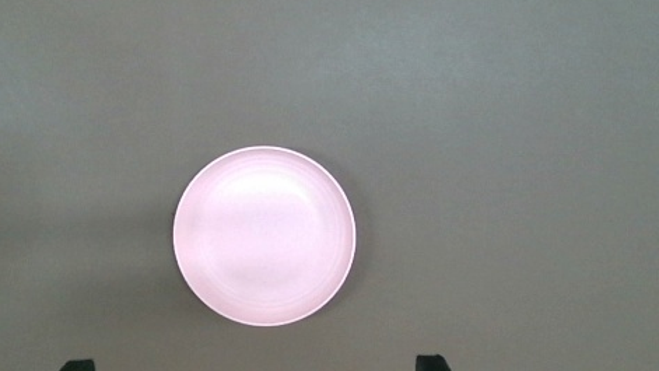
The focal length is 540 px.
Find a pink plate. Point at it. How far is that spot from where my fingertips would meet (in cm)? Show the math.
Where the fingertips would meet: at (257, 368), depth ~ 16.4 cm
Pink plate: at (263, 219), depth ~ 59.7 cm
Forward = object depth - fingertip depth = 59.7 - 16.4 = 43.3 cm
Right of the fingertips ~ -2.1 cm
Down from the fingertips ~ -0.8 cm
Distance = sqrt(forward**2 + right**2 + down**2) = sqrt(43.3**2 + (-2.1)**2 + (-0.8)**2) = 43.4 cm
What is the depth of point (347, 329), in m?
0.609
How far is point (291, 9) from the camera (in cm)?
58.1
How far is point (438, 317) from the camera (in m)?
0.605
